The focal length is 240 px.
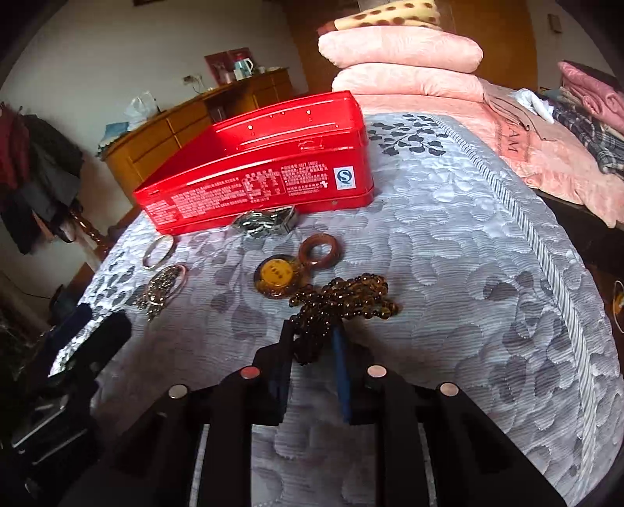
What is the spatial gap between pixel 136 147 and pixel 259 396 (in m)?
1.705

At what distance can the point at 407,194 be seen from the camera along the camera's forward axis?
0.193 m

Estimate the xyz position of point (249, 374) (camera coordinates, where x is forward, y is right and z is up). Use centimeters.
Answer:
(7.5, -2.2, -3.7)

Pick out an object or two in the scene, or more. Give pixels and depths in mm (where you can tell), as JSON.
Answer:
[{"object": "brown ring", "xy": [320, 250]}, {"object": "open red tin", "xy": [254, 183], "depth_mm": 186}, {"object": "brown bead necklace", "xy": [347, 296]}, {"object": "amber pendant", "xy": [275, 275], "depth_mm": 156}]

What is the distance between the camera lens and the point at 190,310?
162mm

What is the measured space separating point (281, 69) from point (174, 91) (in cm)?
126.6

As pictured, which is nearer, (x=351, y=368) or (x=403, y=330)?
(x=351, y=368)

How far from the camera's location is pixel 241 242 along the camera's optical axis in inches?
7.90

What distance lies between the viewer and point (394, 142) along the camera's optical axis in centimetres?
27.6

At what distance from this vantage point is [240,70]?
1.681 metres

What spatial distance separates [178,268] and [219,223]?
60 mm

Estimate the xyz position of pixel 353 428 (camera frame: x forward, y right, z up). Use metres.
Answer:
(0.089, 0.019, -0.073)

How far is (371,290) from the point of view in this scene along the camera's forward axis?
130 mm

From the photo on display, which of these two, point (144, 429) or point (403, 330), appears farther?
point (403, 330)

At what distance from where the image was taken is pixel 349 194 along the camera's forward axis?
0.187 metres

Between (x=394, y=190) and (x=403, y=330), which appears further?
(x=394, y=190)

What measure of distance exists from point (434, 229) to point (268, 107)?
321 millimetres

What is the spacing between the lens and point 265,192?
192 mm
